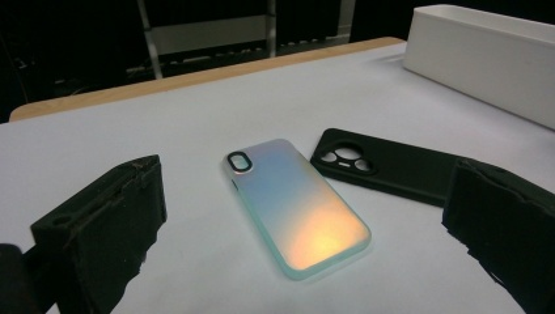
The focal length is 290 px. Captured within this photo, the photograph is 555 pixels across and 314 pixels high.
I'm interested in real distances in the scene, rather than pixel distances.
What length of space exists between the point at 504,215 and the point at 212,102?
1.190 feet

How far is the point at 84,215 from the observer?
59 mm

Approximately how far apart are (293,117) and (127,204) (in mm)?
304

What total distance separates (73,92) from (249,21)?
1.147 meters

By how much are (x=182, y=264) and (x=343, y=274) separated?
11.3 cm

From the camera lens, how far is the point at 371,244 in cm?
21.6

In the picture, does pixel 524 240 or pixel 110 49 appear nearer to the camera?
pixel 524 240

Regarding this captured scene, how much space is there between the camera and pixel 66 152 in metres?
0.295

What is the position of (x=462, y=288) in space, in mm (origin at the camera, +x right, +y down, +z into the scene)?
(125, 89, 191)

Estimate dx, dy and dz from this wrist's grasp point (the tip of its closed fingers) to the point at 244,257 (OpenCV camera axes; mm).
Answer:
(-34, 64, 91)

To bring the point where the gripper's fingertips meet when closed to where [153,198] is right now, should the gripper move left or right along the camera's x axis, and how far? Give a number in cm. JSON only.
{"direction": "left", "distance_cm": 4.6}

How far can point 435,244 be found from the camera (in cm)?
21.8

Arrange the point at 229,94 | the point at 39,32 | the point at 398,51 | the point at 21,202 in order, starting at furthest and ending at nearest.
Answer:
the point at 39,32 > the point at 398,51 > the point at 229,94 > the point at 21,202

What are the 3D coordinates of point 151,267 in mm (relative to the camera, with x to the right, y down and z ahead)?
(-88, 76, 196)

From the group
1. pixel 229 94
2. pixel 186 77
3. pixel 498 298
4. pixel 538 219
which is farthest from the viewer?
pixel 186 77

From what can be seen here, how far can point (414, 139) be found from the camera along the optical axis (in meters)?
0.330

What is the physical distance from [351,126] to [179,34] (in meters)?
1.573

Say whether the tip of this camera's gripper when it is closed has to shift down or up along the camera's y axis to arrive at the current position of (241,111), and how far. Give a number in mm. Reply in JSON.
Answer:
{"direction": "up", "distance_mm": 67}

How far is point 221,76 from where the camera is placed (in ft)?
1.635

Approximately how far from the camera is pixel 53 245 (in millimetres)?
55

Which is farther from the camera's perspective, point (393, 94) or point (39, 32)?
point (39, 32)

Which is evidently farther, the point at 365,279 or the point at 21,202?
the point at 21,202

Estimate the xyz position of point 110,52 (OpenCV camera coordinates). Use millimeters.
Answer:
(-878, -549, 1482)

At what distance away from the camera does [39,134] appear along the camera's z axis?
31.9cm

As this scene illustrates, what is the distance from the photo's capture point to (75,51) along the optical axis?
4.963 feet

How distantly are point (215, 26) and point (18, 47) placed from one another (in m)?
1.009

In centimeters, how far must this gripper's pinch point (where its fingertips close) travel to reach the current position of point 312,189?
14.9
